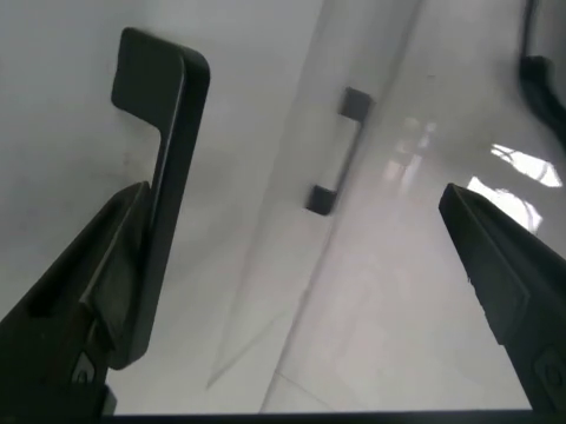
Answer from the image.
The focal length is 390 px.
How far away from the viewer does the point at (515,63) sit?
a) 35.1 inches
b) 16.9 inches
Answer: b) 16.9 inches
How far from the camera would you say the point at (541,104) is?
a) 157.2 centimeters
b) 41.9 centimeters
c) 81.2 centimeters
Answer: b) 41.9 centimeters
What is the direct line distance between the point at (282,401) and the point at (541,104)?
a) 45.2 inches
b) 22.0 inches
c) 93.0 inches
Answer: b) 22.0 inches
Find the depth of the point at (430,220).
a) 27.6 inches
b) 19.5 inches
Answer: b) 19.5 inches
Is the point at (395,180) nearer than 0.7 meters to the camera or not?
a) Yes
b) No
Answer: a) Yes
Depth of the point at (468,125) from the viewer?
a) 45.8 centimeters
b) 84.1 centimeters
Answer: a) 45.8 centimeters
